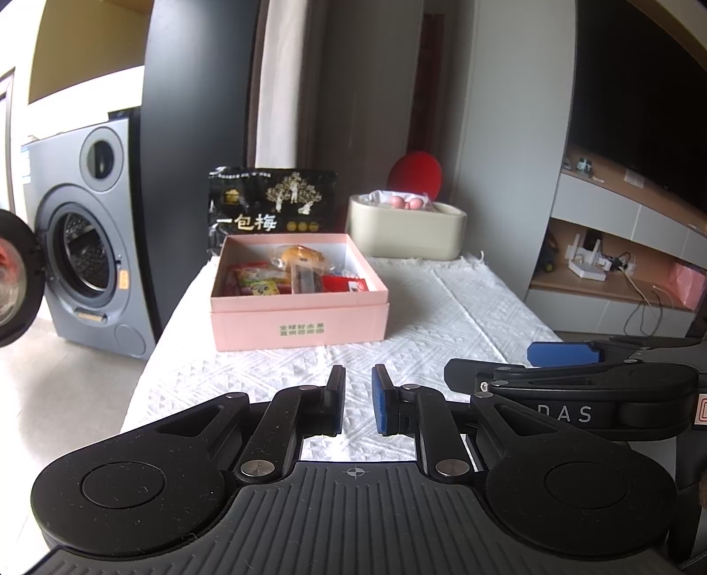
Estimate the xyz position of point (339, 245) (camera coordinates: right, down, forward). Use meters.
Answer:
(-0.025, -0.074, 0.530)

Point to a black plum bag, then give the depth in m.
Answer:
[272,208], 0.575 m

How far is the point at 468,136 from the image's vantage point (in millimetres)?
1059

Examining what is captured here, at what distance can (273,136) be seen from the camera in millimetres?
609

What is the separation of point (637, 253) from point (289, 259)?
2.19 meters

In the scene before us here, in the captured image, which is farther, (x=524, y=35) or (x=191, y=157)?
(x=524, y=35)

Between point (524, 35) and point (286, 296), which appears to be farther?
point (524, 35)

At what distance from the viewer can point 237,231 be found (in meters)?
0.57

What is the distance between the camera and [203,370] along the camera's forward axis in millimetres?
314

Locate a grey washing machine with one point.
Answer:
(84, 266)

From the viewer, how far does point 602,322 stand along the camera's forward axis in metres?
1.40

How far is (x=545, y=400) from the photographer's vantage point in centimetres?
10.3

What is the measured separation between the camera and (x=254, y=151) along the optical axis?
2.130ft

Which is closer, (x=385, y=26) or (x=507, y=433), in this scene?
(x=507, y=433)

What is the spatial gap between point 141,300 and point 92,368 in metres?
0.42

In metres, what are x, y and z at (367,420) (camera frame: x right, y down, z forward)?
(0.012, 0.117, 0.283)

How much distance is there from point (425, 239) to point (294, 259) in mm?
300

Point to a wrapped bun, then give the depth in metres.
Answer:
(301,258), 0.436 metres

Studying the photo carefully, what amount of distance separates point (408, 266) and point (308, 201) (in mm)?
220

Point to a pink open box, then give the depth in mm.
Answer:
(301, 325), 355 mm

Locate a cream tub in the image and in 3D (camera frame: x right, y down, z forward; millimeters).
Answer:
(407,230), at (100, -116, 616)

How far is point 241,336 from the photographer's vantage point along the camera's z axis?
0.34 m

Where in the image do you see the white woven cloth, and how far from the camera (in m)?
(442, 327), 0.436 m
